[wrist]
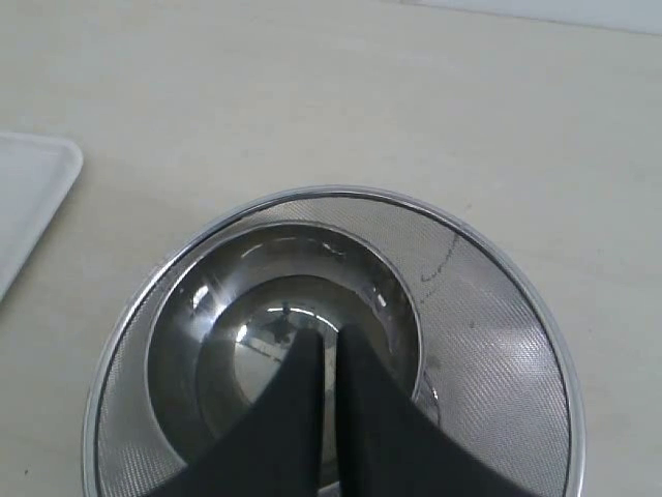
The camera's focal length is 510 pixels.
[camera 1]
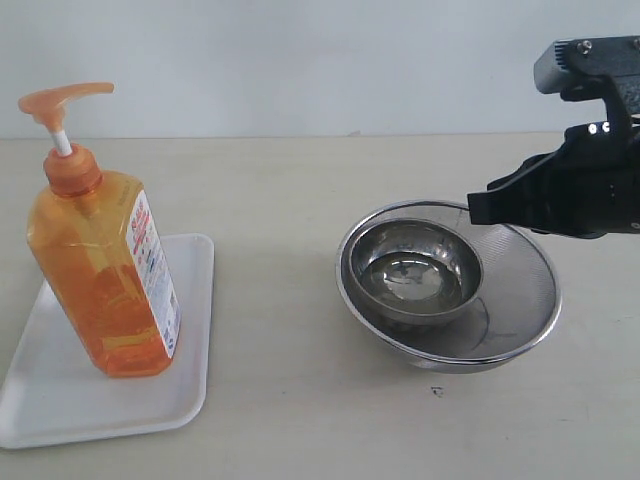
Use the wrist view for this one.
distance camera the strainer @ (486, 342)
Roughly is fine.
274 mm
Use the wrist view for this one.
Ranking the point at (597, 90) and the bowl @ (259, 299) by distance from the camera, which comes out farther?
the point at (597, 90)
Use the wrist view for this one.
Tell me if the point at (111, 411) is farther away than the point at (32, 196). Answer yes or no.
no
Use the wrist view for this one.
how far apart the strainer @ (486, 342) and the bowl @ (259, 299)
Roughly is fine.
129 mm
